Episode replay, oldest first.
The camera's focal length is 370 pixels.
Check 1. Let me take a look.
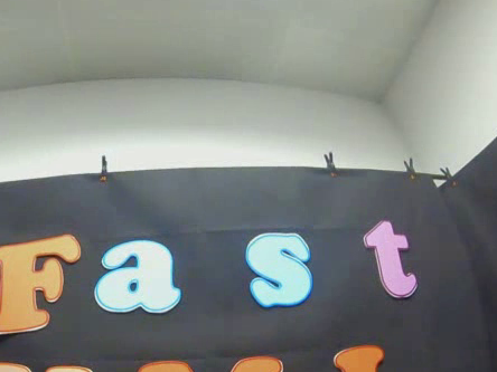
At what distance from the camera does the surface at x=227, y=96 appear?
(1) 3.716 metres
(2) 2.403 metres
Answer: 2
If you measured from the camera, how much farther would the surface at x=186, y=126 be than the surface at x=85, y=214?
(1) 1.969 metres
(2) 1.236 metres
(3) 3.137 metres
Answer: 2
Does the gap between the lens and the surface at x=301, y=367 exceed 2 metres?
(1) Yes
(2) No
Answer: 2
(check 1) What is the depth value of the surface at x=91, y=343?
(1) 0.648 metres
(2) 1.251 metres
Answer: 1
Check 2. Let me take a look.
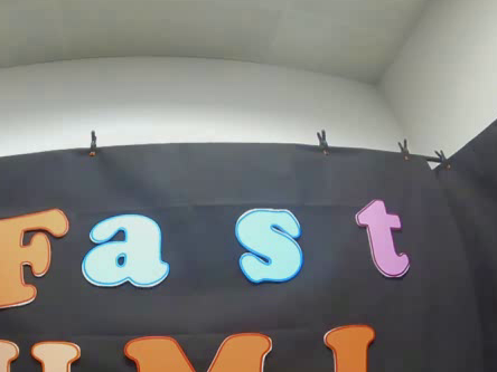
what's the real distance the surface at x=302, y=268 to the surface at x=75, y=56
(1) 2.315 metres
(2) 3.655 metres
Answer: 1
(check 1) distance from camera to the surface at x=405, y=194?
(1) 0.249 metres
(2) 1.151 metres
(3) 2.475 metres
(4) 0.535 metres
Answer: 2
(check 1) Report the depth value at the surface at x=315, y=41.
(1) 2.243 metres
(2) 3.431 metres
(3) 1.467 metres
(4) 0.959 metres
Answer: 1
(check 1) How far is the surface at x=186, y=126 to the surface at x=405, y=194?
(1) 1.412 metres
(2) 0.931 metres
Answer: 1
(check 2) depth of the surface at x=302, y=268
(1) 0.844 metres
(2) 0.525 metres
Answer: 1
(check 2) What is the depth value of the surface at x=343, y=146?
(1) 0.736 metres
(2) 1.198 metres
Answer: 2
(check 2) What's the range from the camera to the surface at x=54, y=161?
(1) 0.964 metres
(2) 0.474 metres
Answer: 1
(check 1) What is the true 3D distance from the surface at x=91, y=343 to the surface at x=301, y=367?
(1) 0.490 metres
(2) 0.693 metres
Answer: 1
